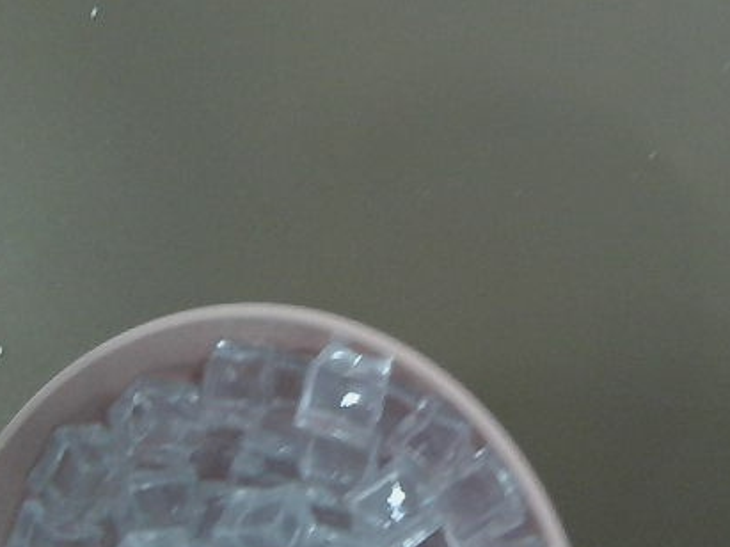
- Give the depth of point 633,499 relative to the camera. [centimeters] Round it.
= 30
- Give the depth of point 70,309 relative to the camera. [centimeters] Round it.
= 37
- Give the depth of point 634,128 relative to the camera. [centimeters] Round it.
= 31
